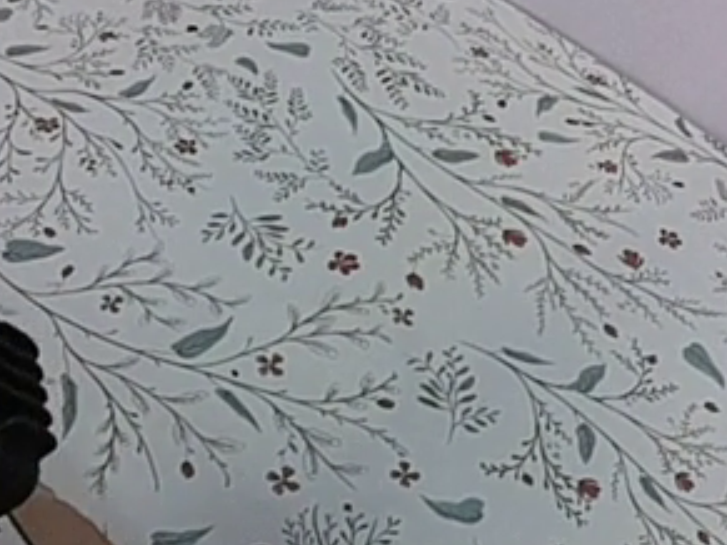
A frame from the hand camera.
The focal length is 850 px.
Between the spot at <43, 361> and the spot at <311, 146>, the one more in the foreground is the spot at <43, 361>.
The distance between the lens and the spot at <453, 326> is 43.9 centimeters.
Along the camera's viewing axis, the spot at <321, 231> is 47.1 centimeters out.
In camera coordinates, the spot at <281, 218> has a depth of 47.4 centimeters.
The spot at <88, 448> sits 35.7 centimeters from the camera.
